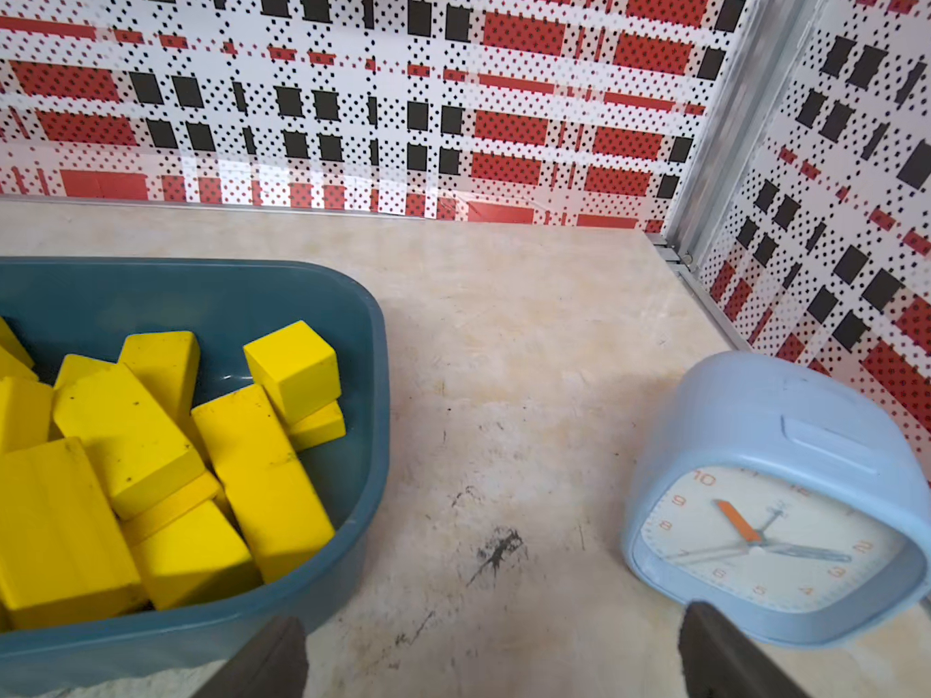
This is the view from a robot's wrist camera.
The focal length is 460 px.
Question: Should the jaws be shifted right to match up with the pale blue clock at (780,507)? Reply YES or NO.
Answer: YES

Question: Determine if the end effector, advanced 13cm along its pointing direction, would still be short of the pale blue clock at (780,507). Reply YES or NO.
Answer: NO

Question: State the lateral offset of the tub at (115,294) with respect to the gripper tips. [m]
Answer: Left: 0.176m

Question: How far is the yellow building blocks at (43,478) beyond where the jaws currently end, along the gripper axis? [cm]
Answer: About 6.0cm

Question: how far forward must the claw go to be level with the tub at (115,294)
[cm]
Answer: About 14.4cm

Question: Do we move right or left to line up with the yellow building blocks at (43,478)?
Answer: Left

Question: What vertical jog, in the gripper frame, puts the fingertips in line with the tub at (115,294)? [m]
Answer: Up: 0.028m

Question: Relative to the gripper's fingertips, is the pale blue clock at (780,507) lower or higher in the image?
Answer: Higher

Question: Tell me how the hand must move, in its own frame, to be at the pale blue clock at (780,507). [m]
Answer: Right: 0.103m; down: 0.022m; forward: 0.067m

